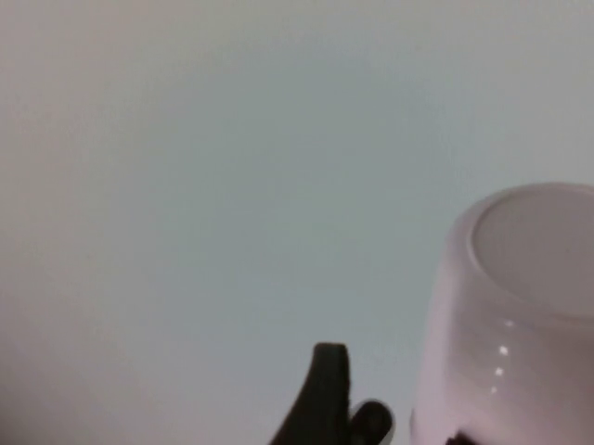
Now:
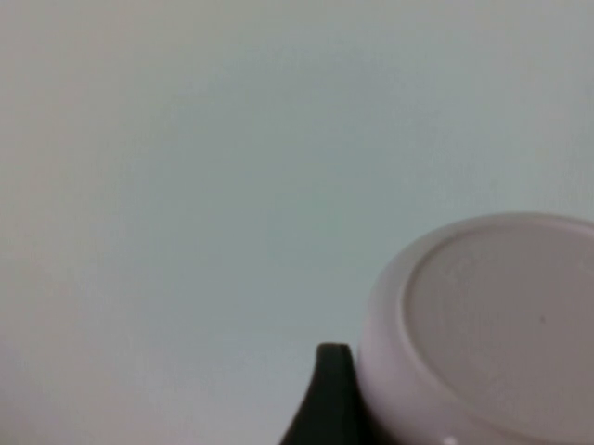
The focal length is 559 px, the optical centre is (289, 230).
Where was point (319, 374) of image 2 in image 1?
on the gripper
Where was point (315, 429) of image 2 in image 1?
on the gripper
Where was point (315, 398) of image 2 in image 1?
on the gripper
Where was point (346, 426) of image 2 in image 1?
on the gripper
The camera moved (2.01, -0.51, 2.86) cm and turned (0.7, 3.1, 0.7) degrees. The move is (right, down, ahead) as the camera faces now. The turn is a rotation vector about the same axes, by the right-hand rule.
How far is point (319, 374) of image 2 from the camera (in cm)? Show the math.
In image 1: it moves with the camera, so can't triangulate
Depth ~ 10.0 cm
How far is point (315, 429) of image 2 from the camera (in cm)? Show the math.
In image 1: it moves with the camera, so can't triangulate
Depth ~ 8.3 cm
